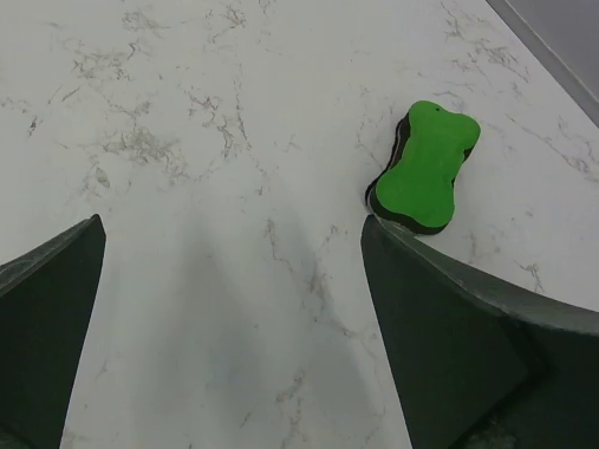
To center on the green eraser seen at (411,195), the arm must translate right.
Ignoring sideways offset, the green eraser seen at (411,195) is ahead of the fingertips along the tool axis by 4.7 cm.
